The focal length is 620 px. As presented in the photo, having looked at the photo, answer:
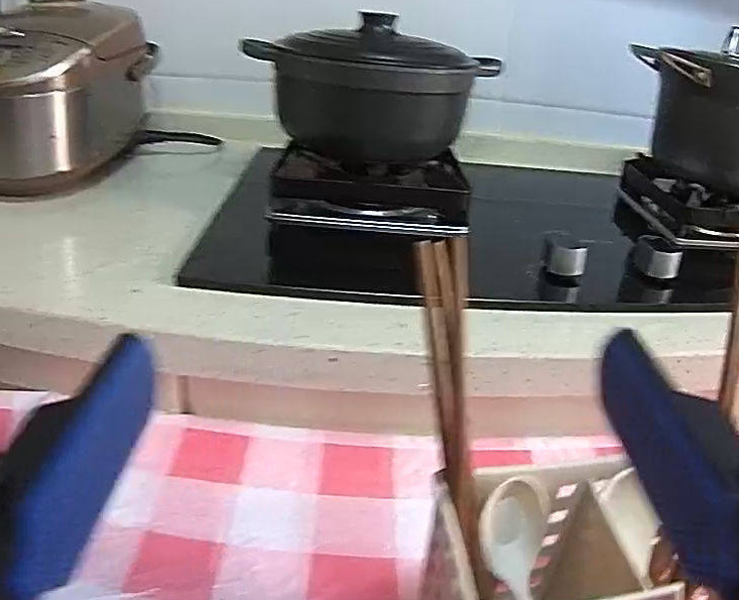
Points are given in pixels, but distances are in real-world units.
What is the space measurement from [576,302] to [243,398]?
0.296 meters

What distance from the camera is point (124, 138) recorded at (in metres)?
0.758

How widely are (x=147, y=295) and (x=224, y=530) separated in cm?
20.1

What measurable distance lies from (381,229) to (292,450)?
25.9cm

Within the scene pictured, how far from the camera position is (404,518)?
431 millimetres

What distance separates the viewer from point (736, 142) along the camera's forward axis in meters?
0.630

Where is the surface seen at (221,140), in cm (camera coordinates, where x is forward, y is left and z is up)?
(92.9, 23.3, 24.3)

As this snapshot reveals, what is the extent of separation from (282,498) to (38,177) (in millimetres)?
464

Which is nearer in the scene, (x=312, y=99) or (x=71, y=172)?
(x=312, y=99)

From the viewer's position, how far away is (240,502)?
429 mm

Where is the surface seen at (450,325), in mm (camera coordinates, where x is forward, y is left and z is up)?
(255, -33, -11)

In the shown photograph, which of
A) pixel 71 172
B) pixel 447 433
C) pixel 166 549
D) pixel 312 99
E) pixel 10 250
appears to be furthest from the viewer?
pixel 71 172

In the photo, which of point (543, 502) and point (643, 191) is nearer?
point (543, 502)

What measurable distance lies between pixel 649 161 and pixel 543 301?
1.262 feet

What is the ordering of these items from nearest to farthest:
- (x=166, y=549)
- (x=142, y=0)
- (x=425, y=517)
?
(x=166, y=549)
(x=425, y=517)
(x=142, y=0)

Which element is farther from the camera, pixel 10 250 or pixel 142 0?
pixel 142 0

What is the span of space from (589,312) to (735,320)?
26.3 centimetres

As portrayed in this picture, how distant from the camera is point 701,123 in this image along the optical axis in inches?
25.53

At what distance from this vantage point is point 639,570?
232 millimetres

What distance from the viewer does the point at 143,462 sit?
45.2 cm

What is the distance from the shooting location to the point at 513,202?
30.18 inches

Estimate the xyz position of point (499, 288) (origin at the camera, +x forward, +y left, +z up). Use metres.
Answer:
(0.550, -0.116, 0.008)

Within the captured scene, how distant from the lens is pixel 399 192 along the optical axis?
25.58 inches
